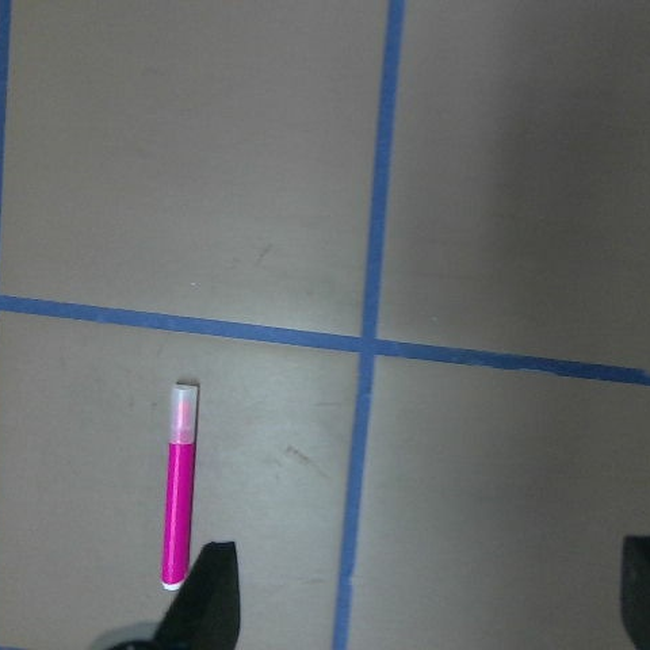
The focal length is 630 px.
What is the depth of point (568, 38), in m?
0.38
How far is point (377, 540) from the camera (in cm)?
41.3
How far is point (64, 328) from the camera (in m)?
0.40
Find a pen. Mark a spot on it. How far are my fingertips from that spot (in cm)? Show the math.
Where the fingertips would meet: at (426, 552), depth ≈ 16.0 cm
Pen: at (179, 486), depth ≈ 40.1 cm
Ahead = object depth - fingertip depth = 40.1 - 16.0 = 24.1 cm
Right of the fingertips ≈ -13.9 cm
Down from the fingertips ≈ 4.4 cm
Straight-line distance = √(ahead² + right² + down²) = √(24.1² + (-13.9)² + 4.4²) = 28.2 cm
